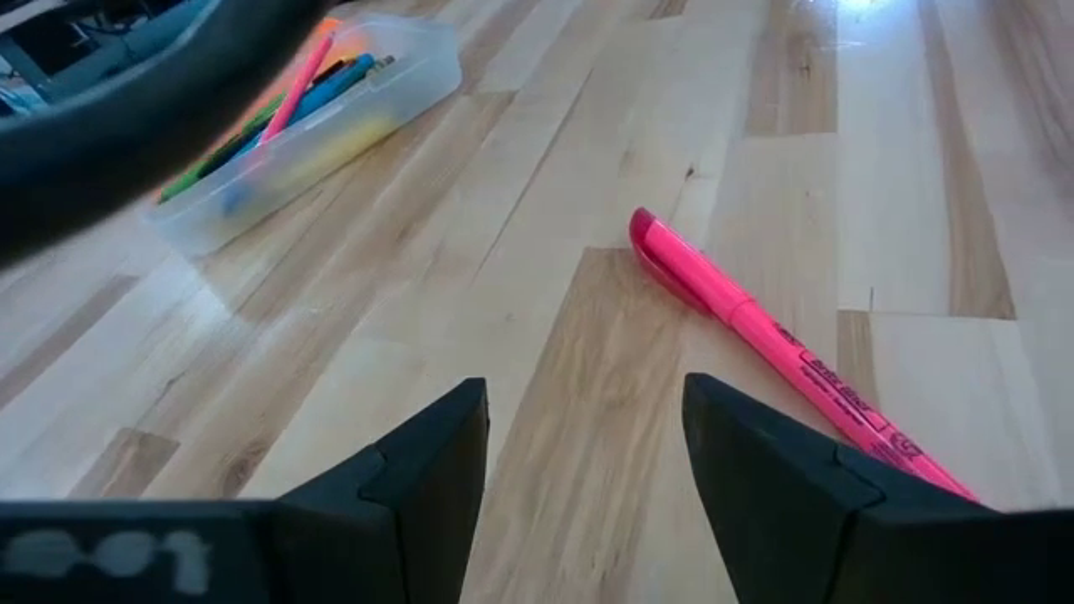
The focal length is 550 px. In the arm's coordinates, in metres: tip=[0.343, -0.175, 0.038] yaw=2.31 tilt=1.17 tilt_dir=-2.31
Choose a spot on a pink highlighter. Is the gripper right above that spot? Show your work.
Pink highlighter: pixel (789, 344)
Going straight down, the gripper lands at: (621, 512)
Offset right in the image: about 0.053 m
Offset up in the image: about 0.038 m
Image right, in the arm's axes = (cos(yaw), sin(yaw)) = (cos(2.31), sin(2.31)) = (-0.674, 0.739)
Image up, in the arm's axes = (-sin(yaw), cos(yaw)) = (-0.739, -0.674)
Move = offset right * image right + offset up * image up = 0.053 * (-0.674, 0.739) + 0.038 * (-0.739, -0.674) = (-0.064, 0.014) m
Goal = tip + move = (0.343, -0.175) + (-0.064, 0.014) = (0.279, -0.161) m
Distance to move = sqrt((-0.064)^2 + 0.014^2) = 0.066 m
Lined up (within 0.02 m)? 0.066 >= 0.02, so no
